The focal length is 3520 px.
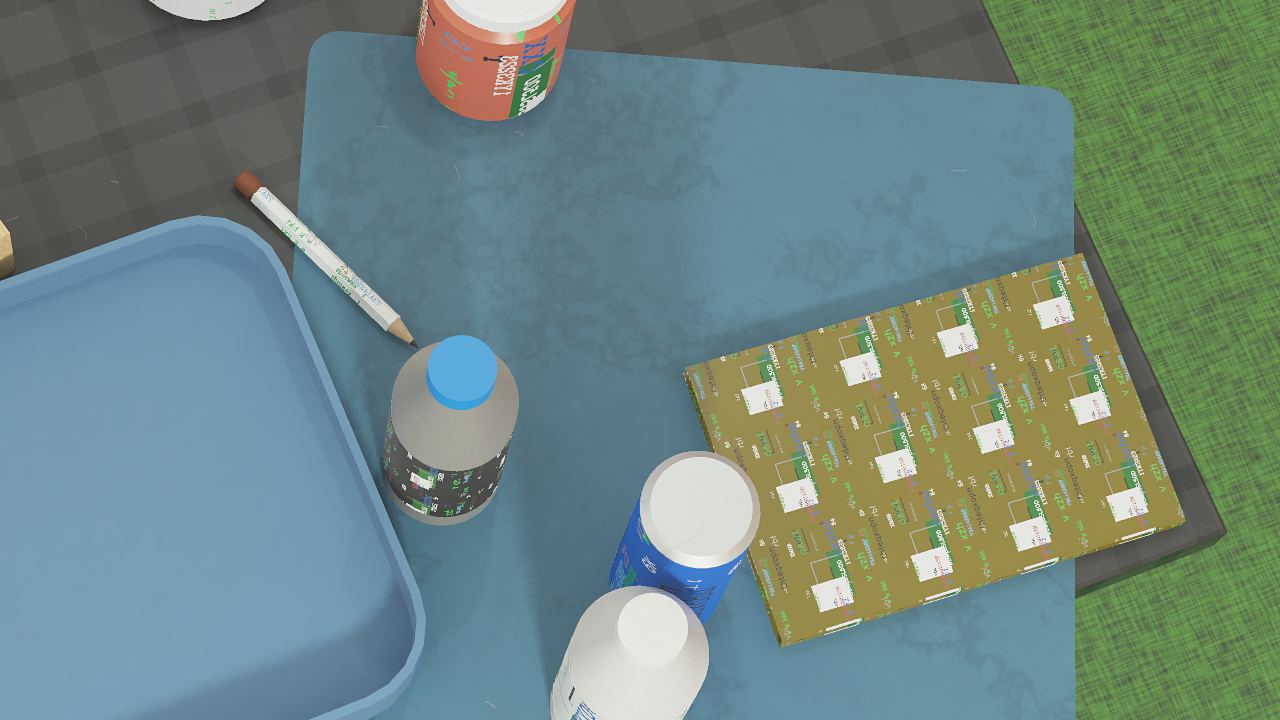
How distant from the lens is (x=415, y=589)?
161.1 centimetres

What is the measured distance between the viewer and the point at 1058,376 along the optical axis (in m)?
1.701

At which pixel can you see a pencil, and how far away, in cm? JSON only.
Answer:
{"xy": [322, 255], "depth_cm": 167.8}

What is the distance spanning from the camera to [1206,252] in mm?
2547

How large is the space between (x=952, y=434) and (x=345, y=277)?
29.9cm

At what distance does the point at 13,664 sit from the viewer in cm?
160.7

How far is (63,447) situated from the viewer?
5.383ft

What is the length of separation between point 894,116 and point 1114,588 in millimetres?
796

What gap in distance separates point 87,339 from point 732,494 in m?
0.333

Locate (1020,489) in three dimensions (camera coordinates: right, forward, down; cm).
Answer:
(18.2, 168.1, 6.2)

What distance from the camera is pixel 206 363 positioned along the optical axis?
65.41 inches

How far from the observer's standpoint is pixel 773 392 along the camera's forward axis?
1682 mm

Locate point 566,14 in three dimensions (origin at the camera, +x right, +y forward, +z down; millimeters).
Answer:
(-34, 1631, -160)

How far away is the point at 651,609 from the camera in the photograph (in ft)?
4.899

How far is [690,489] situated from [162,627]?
266mm

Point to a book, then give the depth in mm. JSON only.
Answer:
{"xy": [935, 448], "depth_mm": 1683}
